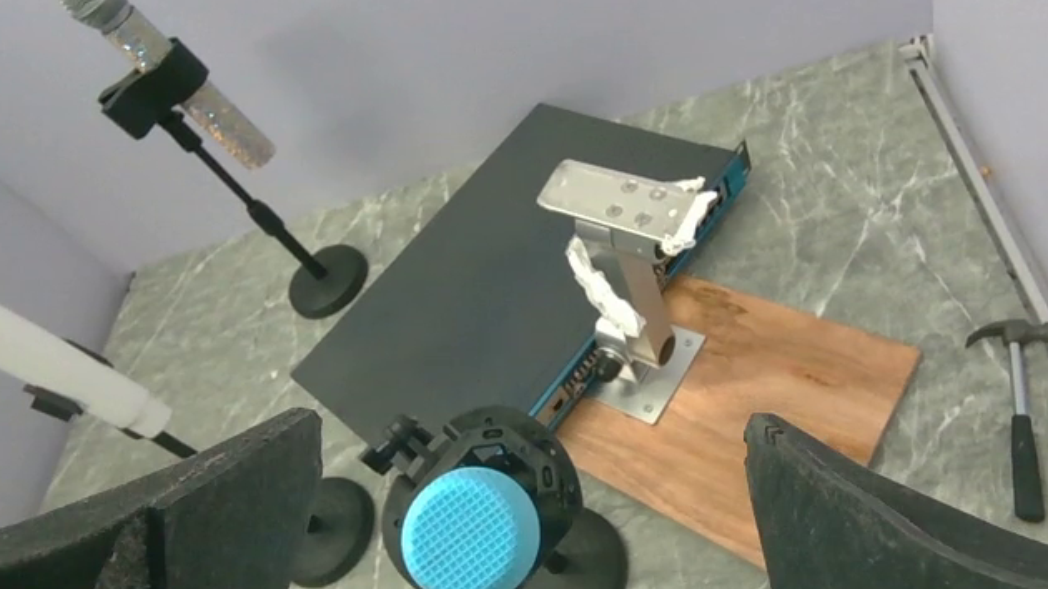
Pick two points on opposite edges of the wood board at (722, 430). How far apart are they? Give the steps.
Actual size ≈ 22.0 cm
Opposite edges: (673, 520), (789, 308)
Size in pixels = sqrt((789 - 673)^2 + (520 - 308)^2) = 242 px
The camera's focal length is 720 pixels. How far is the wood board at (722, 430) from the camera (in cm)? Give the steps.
Depth = focal length * actual size / size in pixels = 720 * 22.0 / 242 = 65.5 cm
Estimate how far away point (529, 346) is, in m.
0.68
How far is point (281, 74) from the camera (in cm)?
86.0
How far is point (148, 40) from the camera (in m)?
0.66
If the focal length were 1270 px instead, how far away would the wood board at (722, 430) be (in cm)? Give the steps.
Depth = focal length * actual size / size in pixels = 1270 * 22.0 / 242 = 115.5 cm
